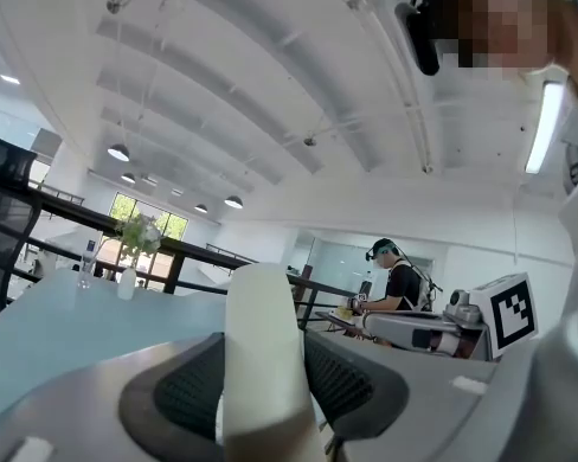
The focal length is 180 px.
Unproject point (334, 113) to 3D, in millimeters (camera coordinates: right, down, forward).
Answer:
(781, -1927, 2679)

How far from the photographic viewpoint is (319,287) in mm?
1833

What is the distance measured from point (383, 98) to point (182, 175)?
6222 mm

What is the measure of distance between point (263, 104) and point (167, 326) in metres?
3.83

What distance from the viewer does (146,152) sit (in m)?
4.50

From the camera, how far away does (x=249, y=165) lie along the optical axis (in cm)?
480.1

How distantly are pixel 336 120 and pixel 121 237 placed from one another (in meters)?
3.27

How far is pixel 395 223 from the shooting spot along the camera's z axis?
3040 millimetres

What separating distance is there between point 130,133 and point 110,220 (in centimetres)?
549.3

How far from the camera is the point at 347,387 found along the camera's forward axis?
5.5 cm

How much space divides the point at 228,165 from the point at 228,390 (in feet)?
18.96

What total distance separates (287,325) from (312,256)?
223.48 inches

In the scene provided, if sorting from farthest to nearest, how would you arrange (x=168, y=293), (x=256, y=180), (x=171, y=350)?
1. (x=256, y=180)
2. (x=168, y=293)
3. (x=171, y=350)

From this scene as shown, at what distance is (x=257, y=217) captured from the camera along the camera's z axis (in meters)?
5.40

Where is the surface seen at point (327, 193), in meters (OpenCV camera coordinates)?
(0.907, -0.877, 4.189)

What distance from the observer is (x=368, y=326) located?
0.19 metres

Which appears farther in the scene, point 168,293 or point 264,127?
point 264,127

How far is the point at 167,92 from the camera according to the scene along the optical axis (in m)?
2.84

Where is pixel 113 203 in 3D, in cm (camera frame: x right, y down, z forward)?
(-621.6, -115.2, 461.1)

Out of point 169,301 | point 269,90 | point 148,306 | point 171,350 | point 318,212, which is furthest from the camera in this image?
point 318,212

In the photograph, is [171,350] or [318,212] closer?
[171,350]

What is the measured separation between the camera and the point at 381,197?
3369 millimetres

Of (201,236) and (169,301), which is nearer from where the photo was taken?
(169,301)
